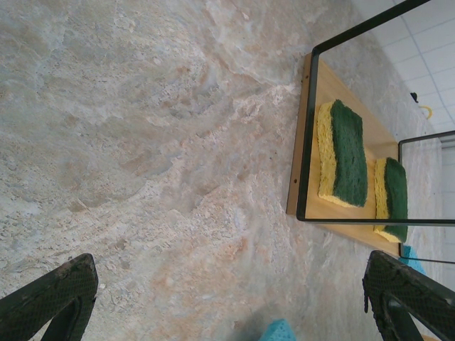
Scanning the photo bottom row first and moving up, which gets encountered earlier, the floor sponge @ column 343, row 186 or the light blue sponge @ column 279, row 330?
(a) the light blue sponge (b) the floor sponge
a

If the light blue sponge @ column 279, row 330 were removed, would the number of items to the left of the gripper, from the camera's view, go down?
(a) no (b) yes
a

